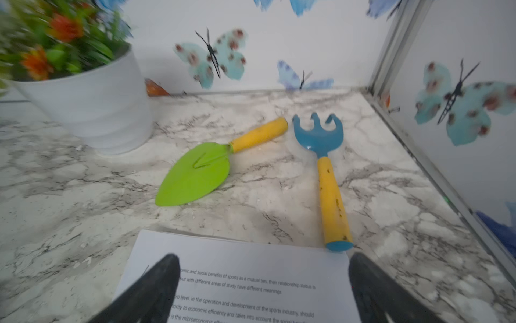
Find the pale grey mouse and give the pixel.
I can't answer that: there isn't a pale grey mouse in the photo.
Is there a green trowel in this image?
Yes
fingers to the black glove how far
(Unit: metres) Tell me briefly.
No black glove in view, so I can't say.
